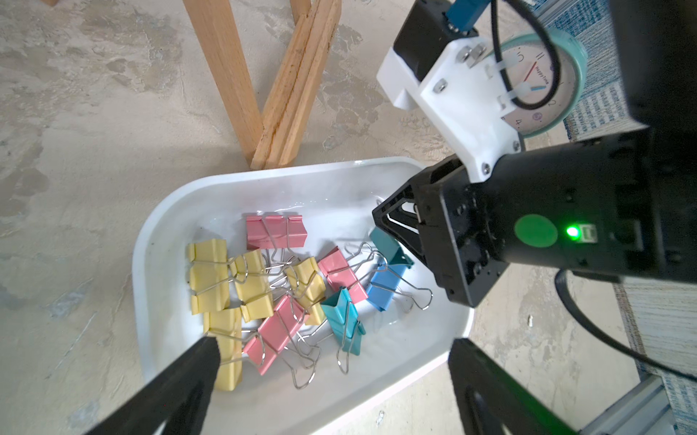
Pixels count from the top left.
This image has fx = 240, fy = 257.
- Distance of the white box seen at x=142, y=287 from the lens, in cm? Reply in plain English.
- The estimated depth of the white box seen at x=142, y=287 from the camera is 12.8 centimetres.
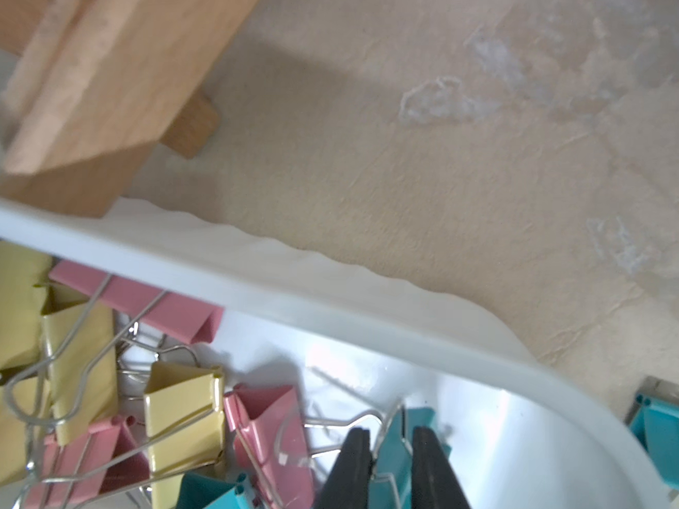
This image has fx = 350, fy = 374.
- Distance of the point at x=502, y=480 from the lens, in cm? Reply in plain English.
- The estimated depth of the point at x=502, y=480 from the camera is 12.8 centimetres.
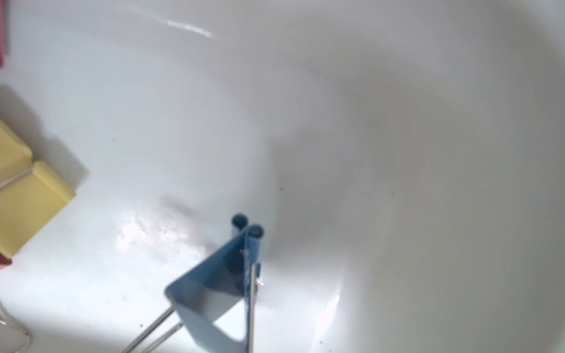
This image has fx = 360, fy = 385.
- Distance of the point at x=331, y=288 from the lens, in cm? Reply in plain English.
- The estimated depth of the point at x=331, y=288 from the camera is 13.0 centimetres.
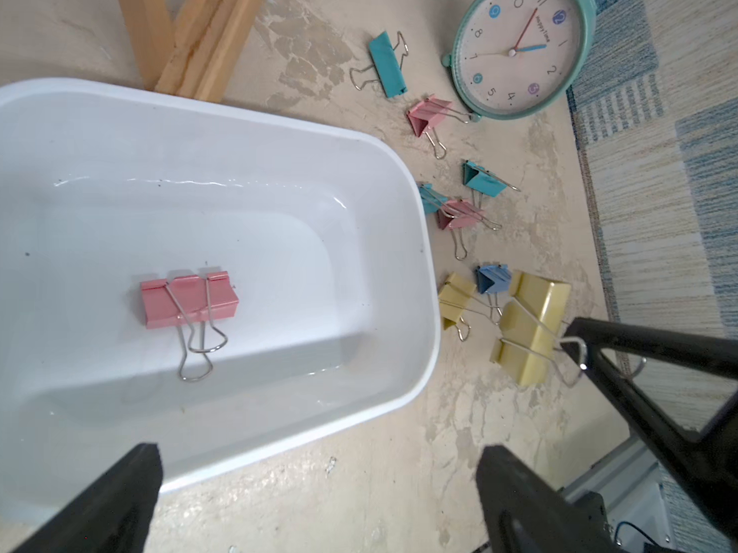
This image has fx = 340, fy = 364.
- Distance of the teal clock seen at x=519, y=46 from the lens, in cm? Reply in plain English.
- The estimated depth of the teal clock seen at x=519, y=46 from the camera is 35.3 centimetres.
